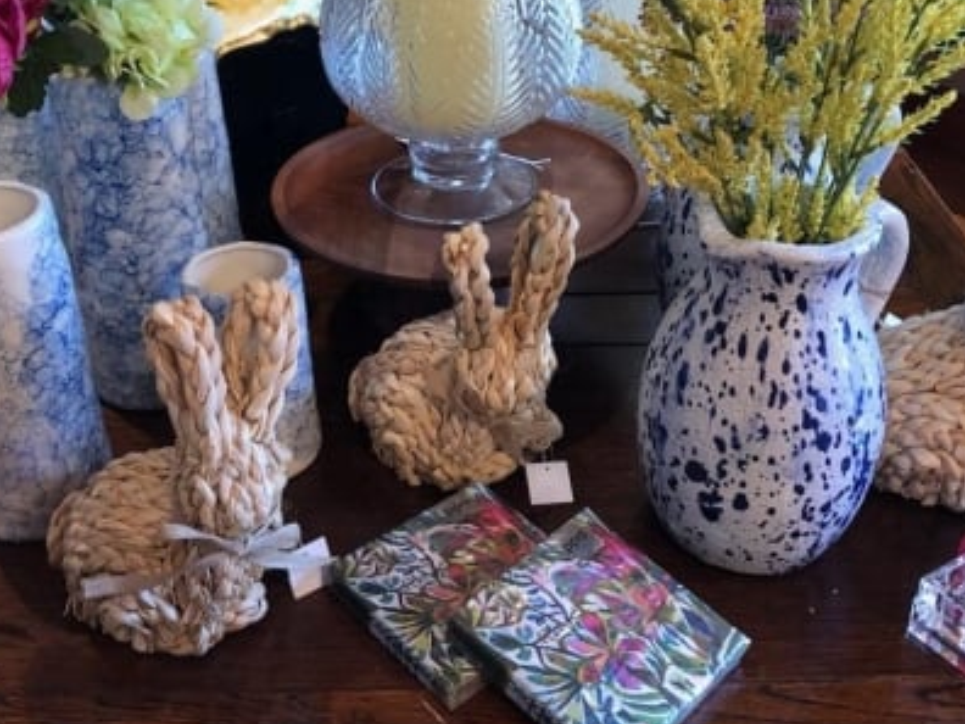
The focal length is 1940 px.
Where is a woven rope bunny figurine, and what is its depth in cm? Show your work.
Pixel: (188, 491)
Edges: (135, 647), (261, 281)
Size in pixels = √((261 - 135)² + (647 - 281)²) = 387 px
Physical size ≈ 23.0 cm
Depth = focal length × physical size / size in pixels = 1940 × 23.0 / 387 = 115.3 cm
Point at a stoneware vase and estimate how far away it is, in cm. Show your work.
Pixel: (771, 396)
Edges: (722, 566), (878, 205)
Size in pixels = √((878 - 722)² + (566 - 205)²) = 393 px
Physical size ≈ 23.4 cm
Depth = focal length × physical size / size in pixels = 1940 × 23.4 / 393 = 115.5 cm
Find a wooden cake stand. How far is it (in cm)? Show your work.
Pixel: (413, 249)
Edges: (276, 210), (646, 186)
Size in pixels = √((646 - 276)² + (210 - 186)²) = 371 px
Physical size ≈ 28.1 cm
Depth = focal length × physical size / size in pixels = 1940 × 28.1 / 371 = 146.9 cm
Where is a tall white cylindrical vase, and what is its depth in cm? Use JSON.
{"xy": [6, 352], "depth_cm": 118.5}
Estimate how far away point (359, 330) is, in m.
1.464
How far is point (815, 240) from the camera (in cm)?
113.3
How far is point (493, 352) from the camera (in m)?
1.250
